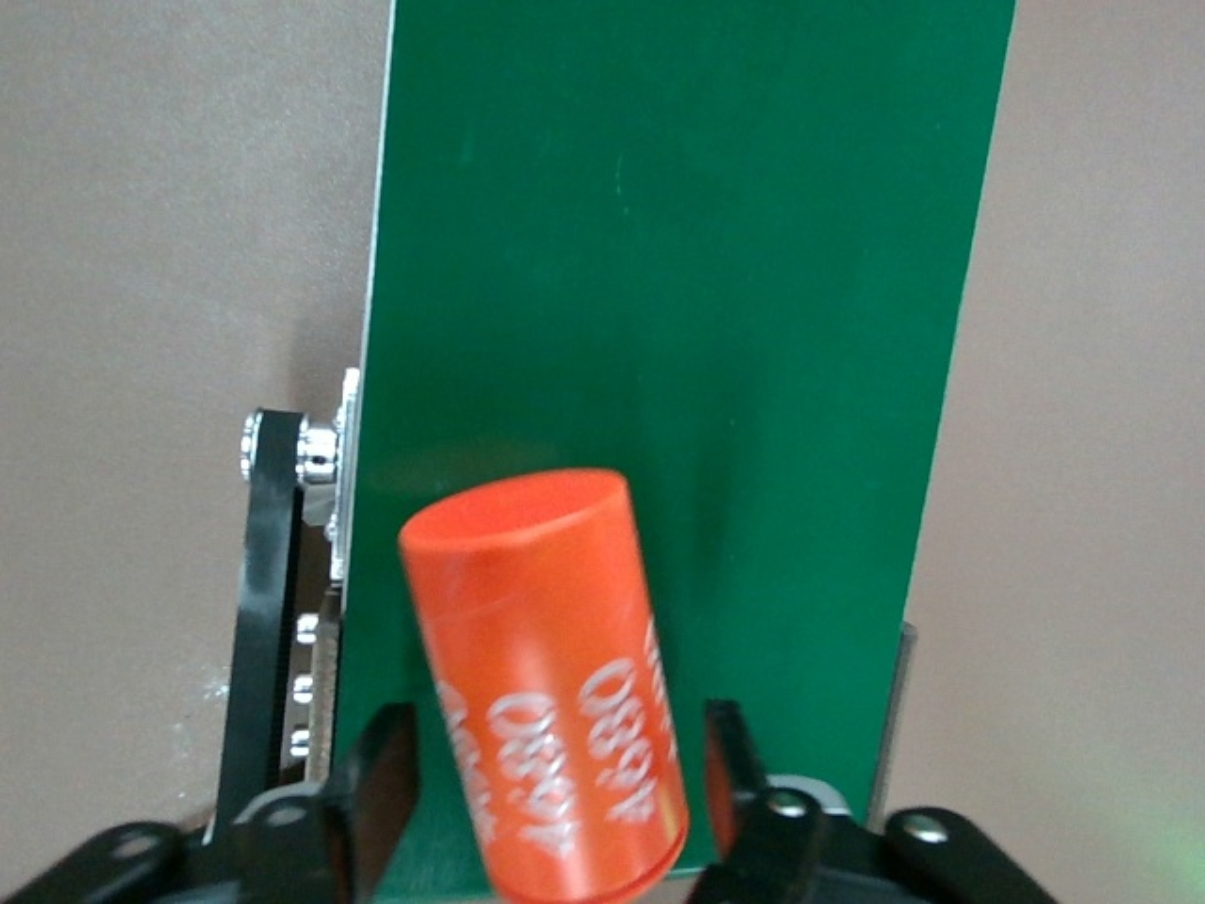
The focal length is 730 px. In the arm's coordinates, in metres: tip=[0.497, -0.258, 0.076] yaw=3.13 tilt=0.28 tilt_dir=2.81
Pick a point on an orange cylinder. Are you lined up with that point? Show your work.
Orange cylinder: pixel (546, 686)
Where the gripper would land: (562, 736)
Offset right in the picture ≈ -0.008 m
Offset up in the picture ≈ 0.028 m
Picture right, in the arm's axes = (cos(yaw), sin(yaw)) = (cos(3.13), sin(3.13)) = (-1.000, 0.012)
Picture up, in the arm's axes = (-sin(yaw), cos(yaw)) = (-0.012, -1.000)
Move = offset right × picture right + offset up × picture up = -0.008 × (-1.000, 0.012) + 0.028 × (-0.012, -1.000) = (0.008, -0.028) m
New position = tip + move = (0.497, -0.258) + (0.008, -0.028) = (0.505, -0.286) m
Distance to move = √(0.008² + (-0.028)²) = 0.029 m
Lined up (within 0.02 m)? 0.029 ≥ 0.02, so no
